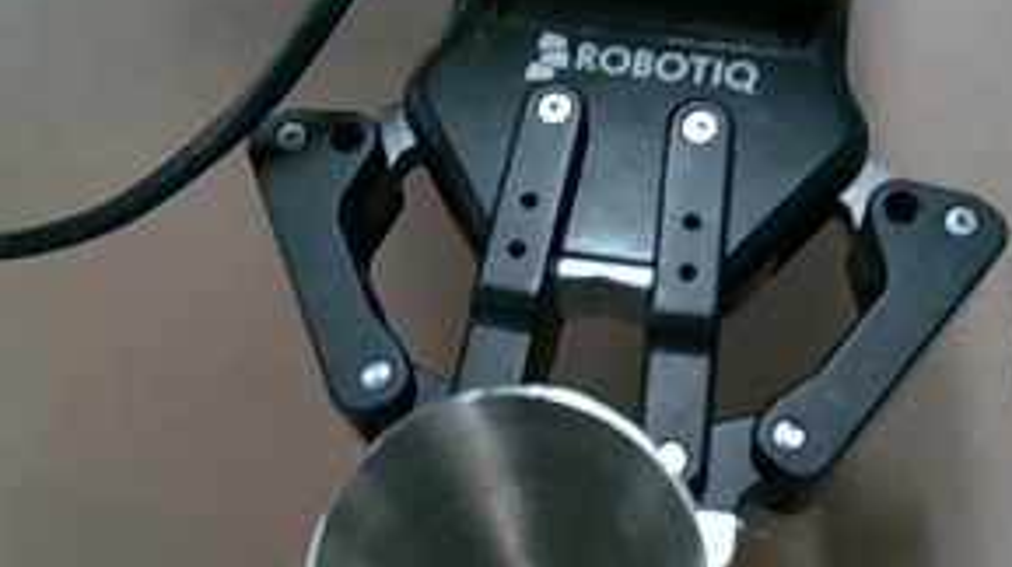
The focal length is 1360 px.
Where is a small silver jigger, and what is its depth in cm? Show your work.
Position in the image: (509, 533)
Edge pixels: (322, 517), (705, 559)
Size in the image = sqrt((705 - 322)**2 + (559 - 517)**2) = 385 px
Actual size ~ 5.4 cm
Depth = focal length * actual size / size in the image = 1360 * 5.4 / 385 = 19.1 cm
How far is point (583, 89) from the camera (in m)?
0.228
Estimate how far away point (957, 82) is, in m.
0.378
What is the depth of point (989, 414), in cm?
31.7
